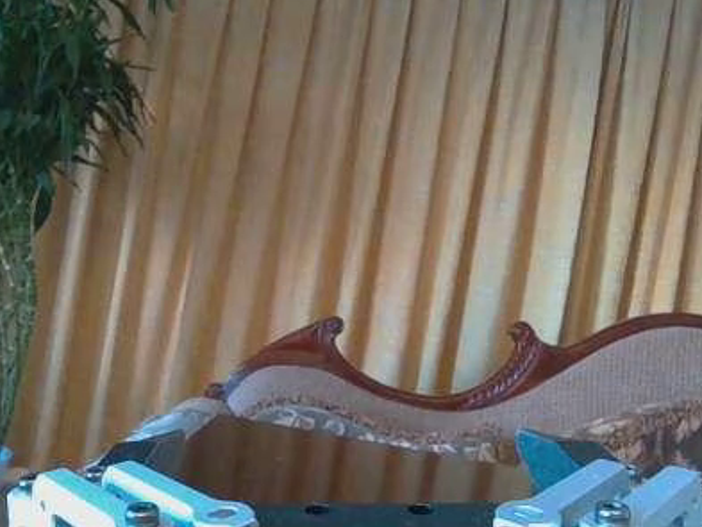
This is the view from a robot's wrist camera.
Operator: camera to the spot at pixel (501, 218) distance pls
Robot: 8.7 ft.
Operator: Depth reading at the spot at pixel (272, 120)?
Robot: 8.8 ft.
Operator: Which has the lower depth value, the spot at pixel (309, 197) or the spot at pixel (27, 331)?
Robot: The spot at pixel (27, 331).
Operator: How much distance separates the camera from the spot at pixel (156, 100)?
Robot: 8.8 ft.
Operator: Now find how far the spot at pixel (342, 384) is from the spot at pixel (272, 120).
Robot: 3.7 ft.
